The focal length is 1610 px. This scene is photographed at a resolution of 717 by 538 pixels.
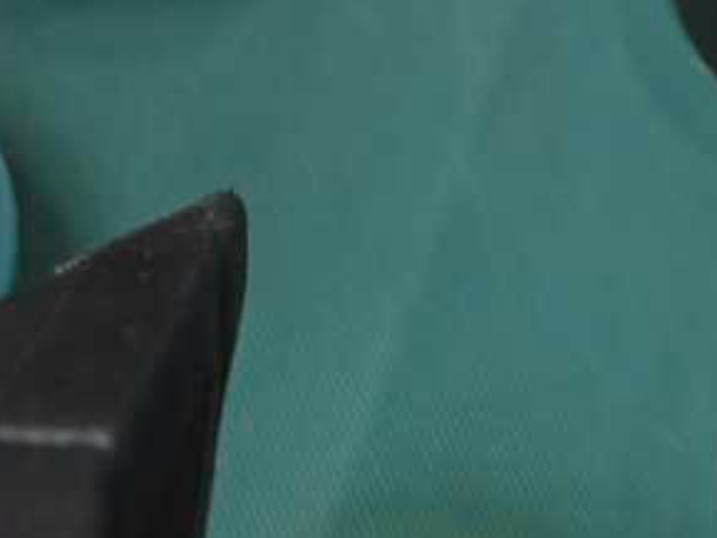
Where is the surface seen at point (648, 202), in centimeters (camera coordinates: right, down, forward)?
(5.3, -1.2, 29.9)

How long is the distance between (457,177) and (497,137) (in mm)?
11

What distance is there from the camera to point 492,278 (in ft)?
0.951

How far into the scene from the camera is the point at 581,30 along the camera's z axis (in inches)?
12.01

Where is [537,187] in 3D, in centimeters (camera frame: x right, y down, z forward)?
(3.2, -1.5, 29.6)

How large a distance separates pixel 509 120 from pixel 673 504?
0.243 feet

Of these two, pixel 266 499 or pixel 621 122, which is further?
pixel 621 122

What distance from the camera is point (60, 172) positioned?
0.280 m

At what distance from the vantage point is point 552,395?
0.941 ft

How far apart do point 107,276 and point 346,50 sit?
7.09 inches

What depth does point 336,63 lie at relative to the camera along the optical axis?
29.5cm

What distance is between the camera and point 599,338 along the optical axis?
0.291 metres

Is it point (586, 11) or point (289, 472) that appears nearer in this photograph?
point (289, 472)

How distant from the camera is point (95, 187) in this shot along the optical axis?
280 millimetres

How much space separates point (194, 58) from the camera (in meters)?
0.290

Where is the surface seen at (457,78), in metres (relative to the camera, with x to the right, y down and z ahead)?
(0.018, -0.035, 0.298)

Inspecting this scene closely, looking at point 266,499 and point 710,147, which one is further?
point 710,147

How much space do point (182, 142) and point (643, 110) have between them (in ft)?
0.284

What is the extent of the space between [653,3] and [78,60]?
0.110 meters

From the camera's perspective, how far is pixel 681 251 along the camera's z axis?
0.298 m

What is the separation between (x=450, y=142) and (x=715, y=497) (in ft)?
0.254
